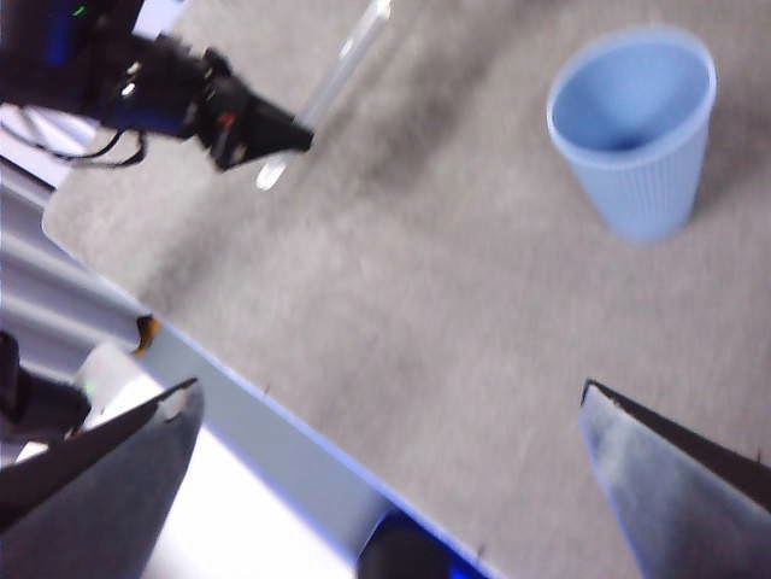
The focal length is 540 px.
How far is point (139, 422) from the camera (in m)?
0.103
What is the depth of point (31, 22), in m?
0.308
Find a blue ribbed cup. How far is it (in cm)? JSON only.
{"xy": [633, 97], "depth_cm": 33.1}
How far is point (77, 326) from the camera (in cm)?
160.1
